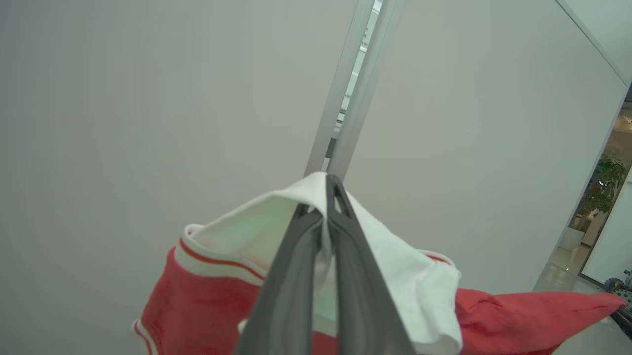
### Relative to the camera, is the spot at pixel 264,117 nearer than the metal post located at 361,105? (yes/no)
Yes

### Judging from the image, how far is the metal post located at 361,105 from the spot at pixel 249,59, in mm? No need to be exact. Leave out the unit.
220

### Okay, the spot at pixel 413,131 versus the spot at pixel 249,59: which one's closer to the camera?
spot at pixel 249,59

### Which is at less depth: the spot at pixel 285,95 or the spot at pixel 375,166?
spot at pixel 285,95

### Checking: how far is the spot at pixel 437,38 from my camera right now, in mm? No need to be exact. Leave out the unit.
496

